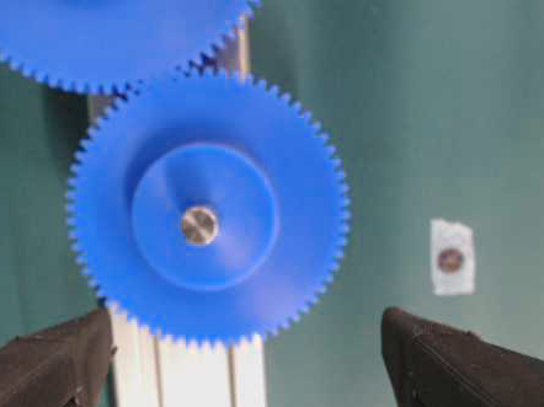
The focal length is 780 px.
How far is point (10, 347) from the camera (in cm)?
13.4
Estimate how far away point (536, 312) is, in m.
0.340
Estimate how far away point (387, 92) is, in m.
0.321
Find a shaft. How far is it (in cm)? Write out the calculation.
Position in the image: (200, 224)
Endpoints: (196, 207), (203, 243)
Size in pixels = √((203 - 196)² + (243 - 207)²) = 37 px
Real size ≈ 1.2 cm
Depth = focal length · real size / size in pixels = 780 · 1.2 / 37 = 25.3 cm
